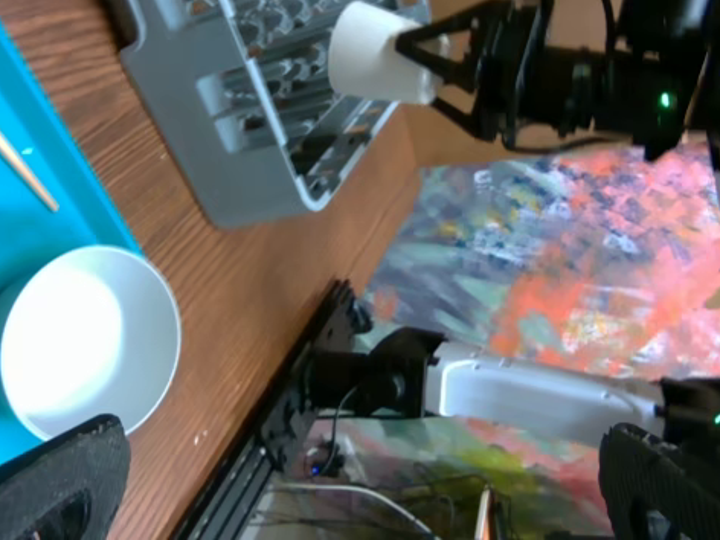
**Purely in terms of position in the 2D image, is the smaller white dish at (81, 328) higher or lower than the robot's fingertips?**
The smaller white dish at (81, 328) is higher in the 2D image.

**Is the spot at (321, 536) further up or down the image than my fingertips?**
In the image, the spot at (321, 536) appears further down.

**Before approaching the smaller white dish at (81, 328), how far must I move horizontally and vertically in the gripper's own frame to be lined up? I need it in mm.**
It's 189 mm to the left and 109 mm down.

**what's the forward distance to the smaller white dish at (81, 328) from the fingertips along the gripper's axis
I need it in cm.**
Approximately 20.5 cm.

